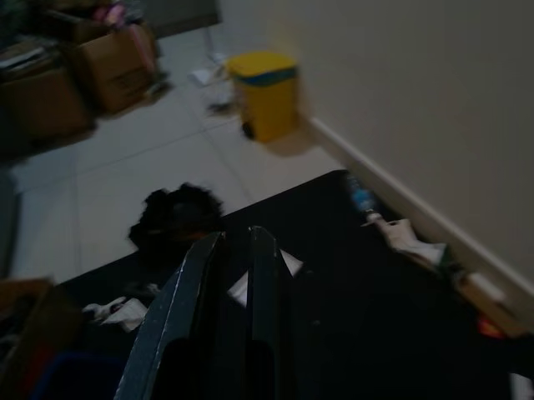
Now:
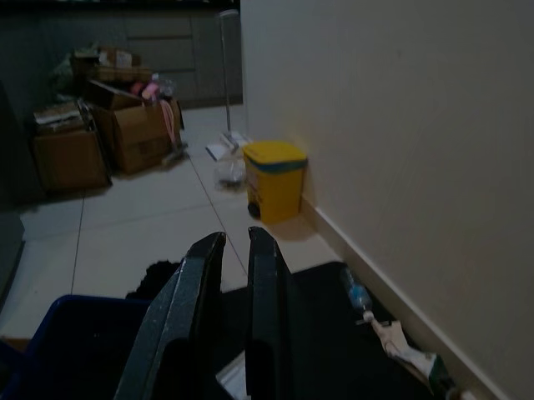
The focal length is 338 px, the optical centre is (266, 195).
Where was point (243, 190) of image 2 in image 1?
[235, 112]
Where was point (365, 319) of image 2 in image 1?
[371, 220]
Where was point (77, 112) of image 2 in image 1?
[41, 50]
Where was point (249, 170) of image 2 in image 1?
[237, 88]
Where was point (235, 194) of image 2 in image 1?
[227, 118]
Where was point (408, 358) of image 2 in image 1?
[416, 251]
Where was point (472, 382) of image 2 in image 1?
[480, 264]
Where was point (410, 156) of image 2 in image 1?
[408, 36]
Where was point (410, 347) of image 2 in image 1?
[418, 241]
